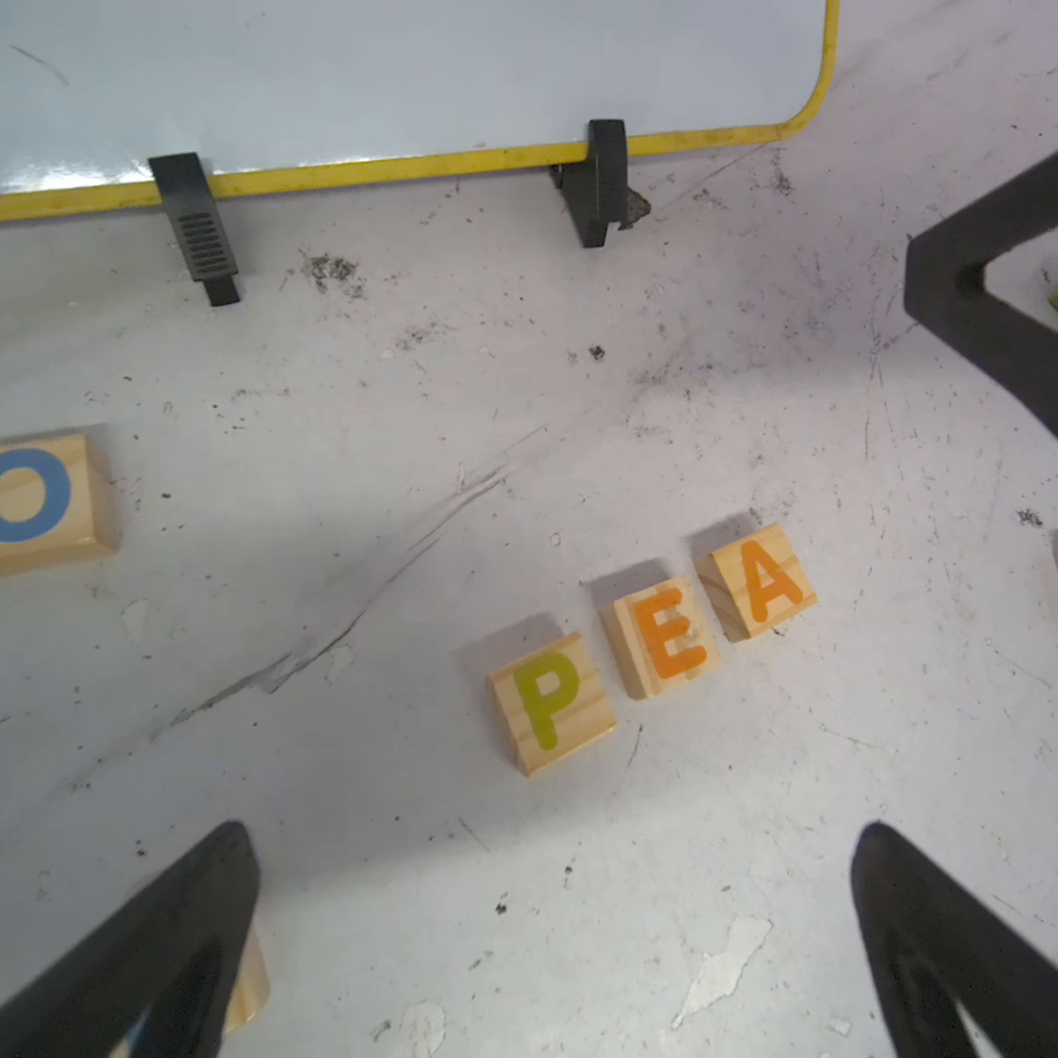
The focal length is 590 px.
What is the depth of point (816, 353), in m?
0.26
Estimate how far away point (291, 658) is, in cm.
17.4
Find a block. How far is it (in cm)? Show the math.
Pixel: (32, 494)
Opposite edges: (21, 443), (40, 567)
Size in pixels = √((40 - 21)² + (567 - 443)²) = 125 px
Physical size ≈ 3.2 cm
Depth = focal length × physical size / size in pixels = 590 × 3.2 / 125 = 15.1 cm
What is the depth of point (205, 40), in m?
0.17
